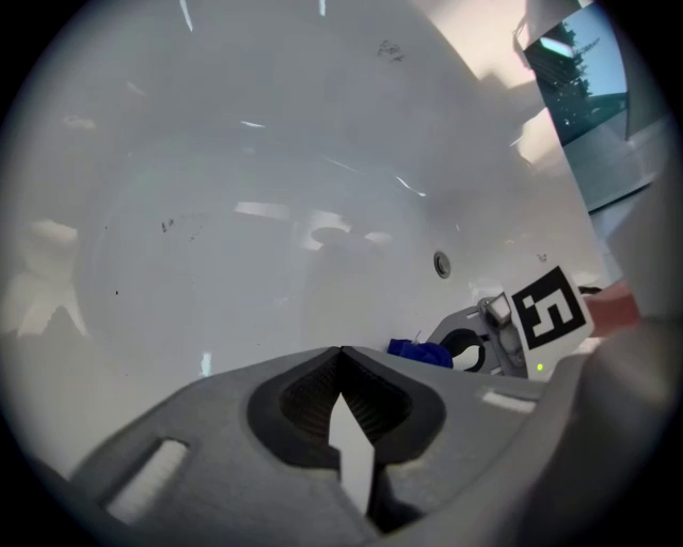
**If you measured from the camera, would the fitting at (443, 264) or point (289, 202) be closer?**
point (289, 202)

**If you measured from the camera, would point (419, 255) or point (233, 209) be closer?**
point (233, 209)

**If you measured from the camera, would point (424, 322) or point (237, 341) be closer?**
point (237, 341)

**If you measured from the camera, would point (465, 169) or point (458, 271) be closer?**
point (465, 169)

